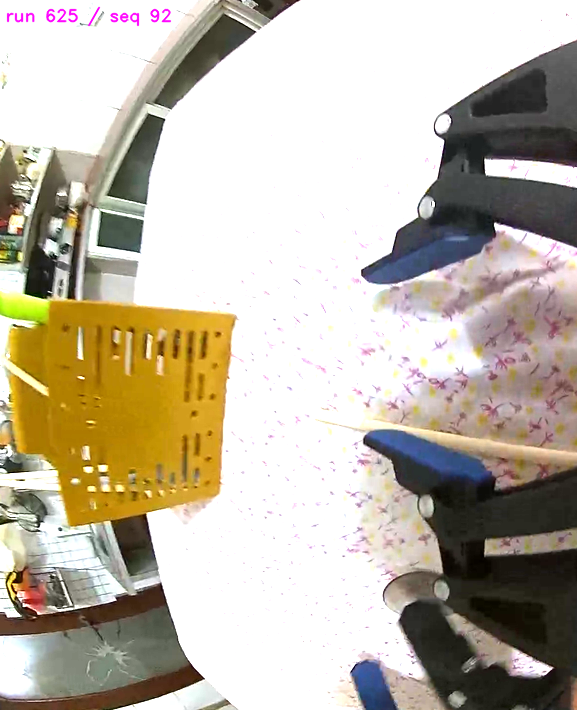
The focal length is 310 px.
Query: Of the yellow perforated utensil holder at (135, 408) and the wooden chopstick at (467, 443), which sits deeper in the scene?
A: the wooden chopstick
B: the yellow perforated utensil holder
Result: B
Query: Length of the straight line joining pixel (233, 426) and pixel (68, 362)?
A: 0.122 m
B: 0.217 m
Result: A
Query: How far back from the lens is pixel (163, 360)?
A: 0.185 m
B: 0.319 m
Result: A
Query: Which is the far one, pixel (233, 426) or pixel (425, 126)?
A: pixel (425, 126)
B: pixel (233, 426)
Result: B
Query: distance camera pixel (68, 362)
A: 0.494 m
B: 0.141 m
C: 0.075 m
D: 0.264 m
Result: B
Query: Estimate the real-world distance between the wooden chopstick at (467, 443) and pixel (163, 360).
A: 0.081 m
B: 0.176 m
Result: B
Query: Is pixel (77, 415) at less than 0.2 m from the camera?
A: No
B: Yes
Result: B
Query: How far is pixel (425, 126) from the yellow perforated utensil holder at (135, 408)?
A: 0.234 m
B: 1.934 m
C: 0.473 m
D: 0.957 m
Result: A
